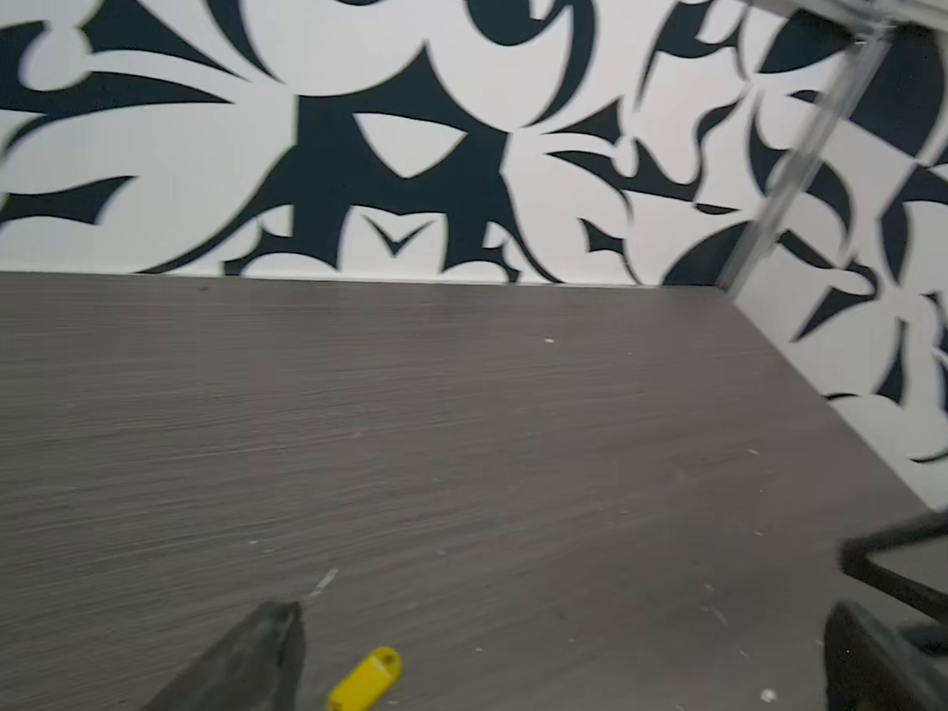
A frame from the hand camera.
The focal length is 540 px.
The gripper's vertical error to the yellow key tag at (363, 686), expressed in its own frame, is 24.1 cm down.
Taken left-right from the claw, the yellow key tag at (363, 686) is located 11.3 cm left.
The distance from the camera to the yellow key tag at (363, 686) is 32.8 cm.
